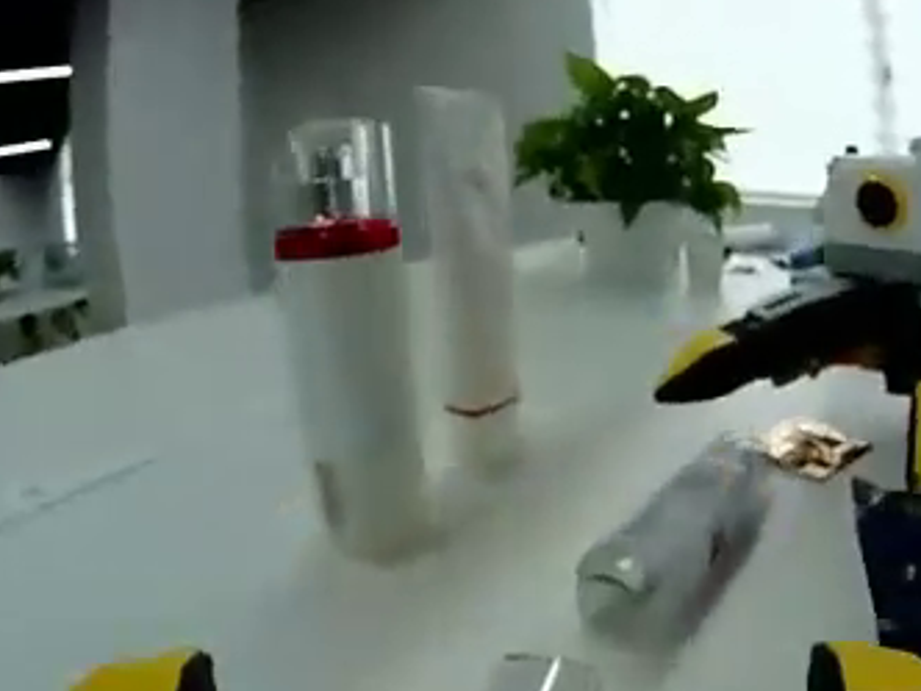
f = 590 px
The potted plant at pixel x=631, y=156 should sit in the middle of the final image. Trimming is not allowed, only adding canvas: which side, left or right?
Answer: right
From which side should air be blown at the potted plant to move it away from the photo's middle, left or right?
Answer: left
Using a depth slice that isolates whichever of the white tube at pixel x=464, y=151 and the potted plant is nearer, would the slice contain the potted plant?
Answer: no
